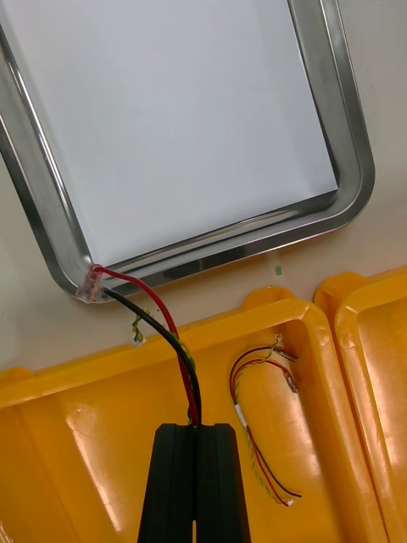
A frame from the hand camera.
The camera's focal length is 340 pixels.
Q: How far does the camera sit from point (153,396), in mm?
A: 313 millimetres
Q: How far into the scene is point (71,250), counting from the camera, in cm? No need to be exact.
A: 27 centimetres
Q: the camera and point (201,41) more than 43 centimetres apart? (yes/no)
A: no
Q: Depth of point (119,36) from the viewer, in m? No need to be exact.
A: 0.25 metres
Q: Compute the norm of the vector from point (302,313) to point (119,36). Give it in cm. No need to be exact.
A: 25 centimetres
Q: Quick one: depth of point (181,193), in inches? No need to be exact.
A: 11 inches
